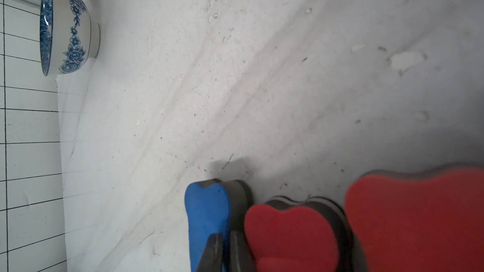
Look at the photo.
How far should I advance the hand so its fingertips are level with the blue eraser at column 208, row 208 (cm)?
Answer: 0.7 cm.
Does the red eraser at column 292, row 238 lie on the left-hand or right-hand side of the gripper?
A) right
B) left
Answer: A) right
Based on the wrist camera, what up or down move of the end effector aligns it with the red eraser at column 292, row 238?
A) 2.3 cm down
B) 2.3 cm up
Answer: B) 2.3 cm up
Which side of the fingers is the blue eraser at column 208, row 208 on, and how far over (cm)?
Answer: 0.9 cm to the left.
